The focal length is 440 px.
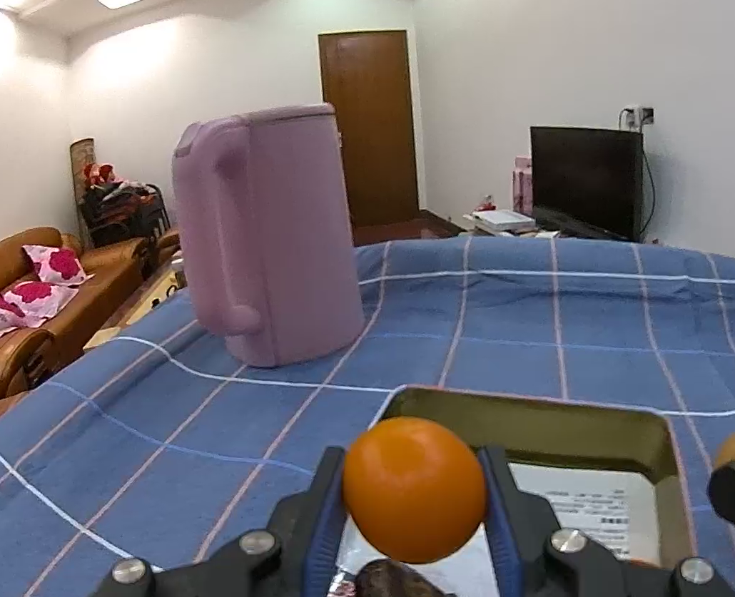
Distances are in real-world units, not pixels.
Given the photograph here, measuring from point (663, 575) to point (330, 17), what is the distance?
15.467 feet

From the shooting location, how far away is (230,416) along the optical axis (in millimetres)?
304

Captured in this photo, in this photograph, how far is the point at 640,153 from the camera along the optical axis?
1333 mm

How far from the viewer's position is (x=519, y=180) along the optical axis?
7.554ft

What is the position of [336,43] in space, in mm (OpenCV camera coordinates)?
(-368, -2565, 3843)

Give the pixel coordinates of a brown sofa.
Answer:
(19, 304)

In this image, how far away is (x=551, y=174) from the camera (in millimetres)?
1909

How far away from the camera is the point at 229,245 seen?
0.338m

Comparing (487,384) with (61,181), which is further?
(61,181)

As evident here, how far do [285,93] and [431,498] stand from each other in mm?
4424

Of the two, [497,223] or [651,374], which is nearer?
[651,374]

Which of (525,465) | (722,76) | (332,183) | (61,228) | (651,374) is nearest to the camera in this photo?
(525,465)

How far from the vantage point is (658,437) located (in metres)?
0.176

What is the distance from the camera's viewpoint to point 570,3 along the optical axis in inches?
63.78

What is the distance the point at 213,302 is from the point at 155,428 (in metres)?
0.105

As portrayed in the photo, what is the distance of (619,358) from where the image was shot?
31.3 cm

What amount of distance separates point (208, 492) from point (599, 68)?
2120 millimetres

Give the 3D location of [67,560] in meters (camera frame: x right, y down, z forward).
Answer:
(-0.178, 0.139, 0.171)
